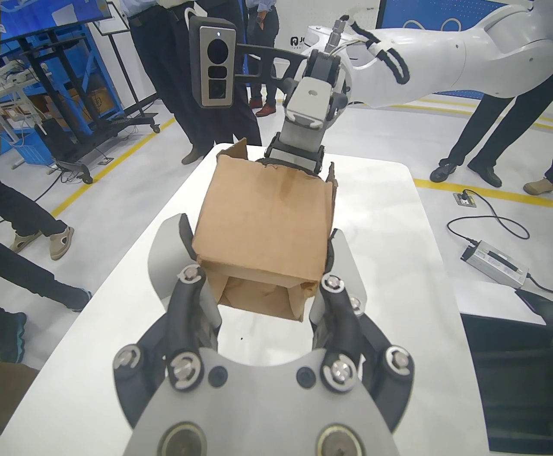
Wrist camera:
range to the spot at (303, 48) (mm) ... 2347
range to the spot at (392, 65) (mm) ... 178
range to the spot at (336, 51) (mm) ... 197
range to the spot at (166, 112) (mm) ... 2757
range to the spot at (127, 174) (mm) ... 1743
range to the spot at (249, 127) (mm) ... 1148
